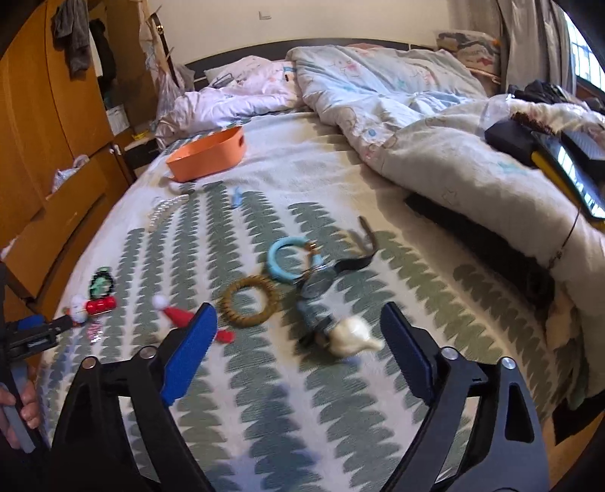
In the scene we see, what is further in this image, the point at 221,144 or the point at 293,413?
the point at 221,144

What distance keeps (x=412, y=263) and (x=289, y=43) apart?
175.1cm

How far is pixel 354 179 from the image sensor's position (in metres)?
0.391

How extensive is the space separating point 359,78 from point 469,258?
103.3cm

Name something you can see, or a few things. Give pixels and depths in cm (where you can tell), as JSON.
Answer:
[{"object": "orange bin", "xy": [208, 155], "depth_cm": 46.5}, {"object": "watch", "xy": [321, 288], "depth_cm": 22.5}, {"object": "Santa hat clip", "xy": [181, 314], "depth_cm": 17.9}, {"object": "crumpled duvet", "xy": [435, 151], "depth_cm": 26.1}, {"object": "white shell clip", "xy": [353, 337], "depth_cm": 16.0}, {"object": "brown ring bracelet", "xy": [249, 301]}]

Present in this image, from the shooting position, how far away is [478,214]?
0.211 m

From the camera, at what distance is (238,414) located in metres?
0.152

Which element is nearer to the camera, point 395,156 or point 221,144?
point 395,156

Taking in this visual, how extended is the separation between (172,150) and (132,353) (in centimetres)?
83.3

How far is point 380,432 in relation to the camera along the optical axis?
4.85 inches

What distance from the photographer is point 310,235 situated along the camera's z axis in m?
0.289

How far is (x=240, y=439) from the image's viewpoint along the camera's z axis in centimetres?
13.5

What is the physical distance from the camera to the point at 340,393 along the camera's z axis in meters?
0.155

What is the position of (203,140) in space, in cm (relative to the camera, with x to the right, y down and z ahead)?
(-26.4, -28.5, 56.7)

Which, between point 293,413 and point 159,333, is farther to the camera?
point 159,333

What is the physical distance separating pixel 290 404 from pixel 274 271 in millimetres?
131

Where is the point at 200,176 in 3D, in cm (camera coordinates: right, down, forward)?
(-23.4, -15.8, 50.6)

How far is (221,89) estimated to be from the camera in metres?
0.917
